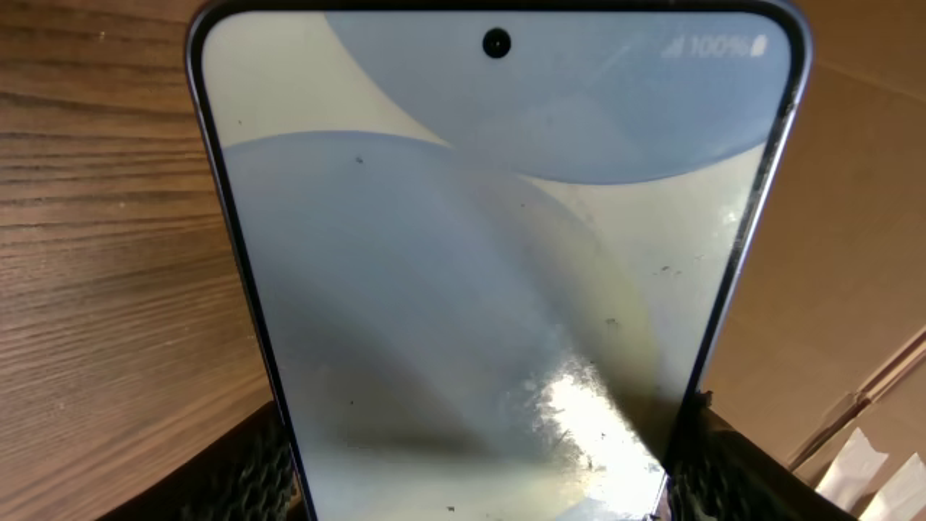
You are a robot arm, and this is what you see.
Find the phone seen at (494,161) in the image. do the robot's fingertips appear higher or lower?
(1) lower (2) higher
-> (1)
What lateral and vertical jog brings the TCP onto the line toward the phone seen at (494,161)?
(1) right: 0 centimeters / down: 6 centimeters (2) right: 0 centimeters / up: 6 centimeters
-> (2)
